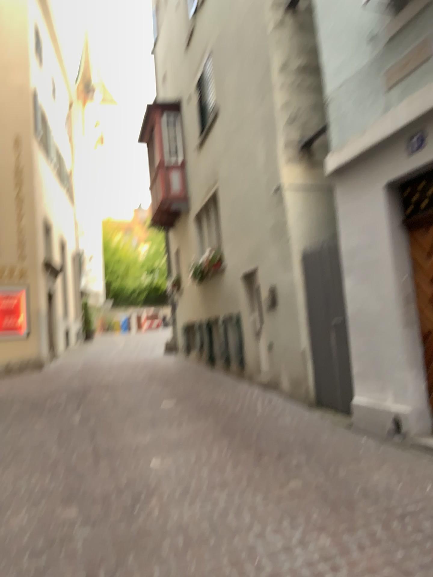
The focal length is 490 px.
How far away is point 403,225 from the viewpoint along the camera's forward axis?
455 cm

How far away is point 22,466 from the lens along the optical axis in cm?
450

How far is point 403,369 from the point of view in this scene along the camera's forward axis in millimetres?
4445

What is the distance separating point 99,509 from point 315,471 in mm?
1696

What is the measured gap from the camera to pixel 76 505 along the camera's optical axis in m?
3.63

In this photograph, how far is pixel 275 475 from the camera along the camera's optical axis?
12.8 ft

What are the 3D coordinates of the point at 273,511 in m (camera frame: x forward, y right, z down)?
(3.25, 0.37, 1.50)

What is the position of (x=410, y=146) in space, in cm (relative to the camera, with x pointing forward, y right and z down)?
(427, 169, -123)

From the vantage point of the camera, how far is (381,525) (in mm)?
2939

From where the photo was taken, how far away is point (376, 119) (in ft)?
14.9

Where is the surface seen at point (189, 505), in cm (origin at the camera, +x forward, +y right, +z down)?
(349, -20, 156)

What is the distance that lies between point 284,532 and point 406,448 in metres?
1.83

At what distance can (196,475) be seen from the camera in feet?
13.3

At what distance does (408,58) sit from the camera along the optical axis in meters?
4.22
